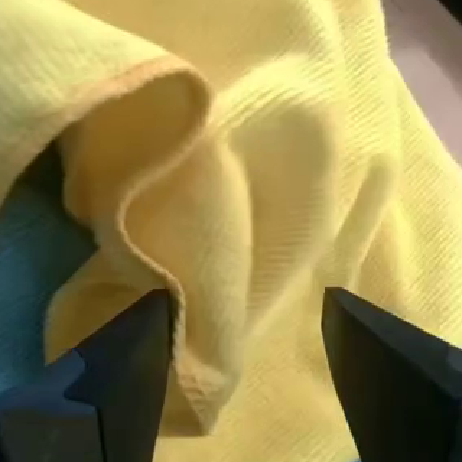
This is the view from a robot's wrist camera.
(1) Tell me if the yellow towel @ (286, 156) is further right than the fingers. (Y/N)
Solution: Y.
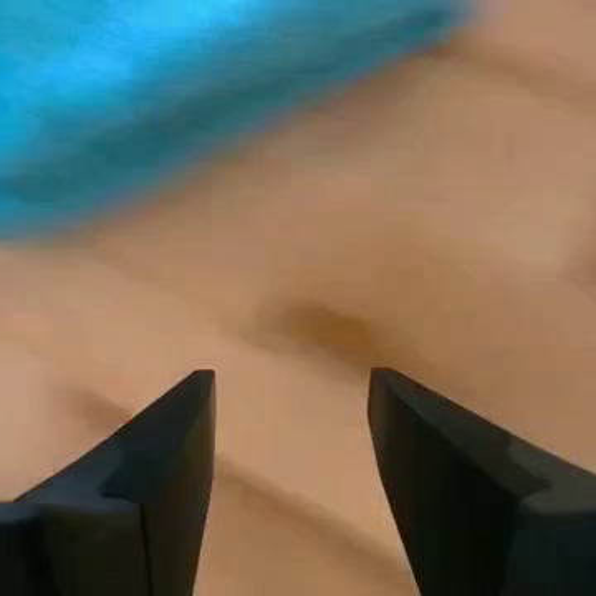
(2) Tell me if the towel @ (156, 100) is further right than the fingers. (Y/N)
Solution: N.
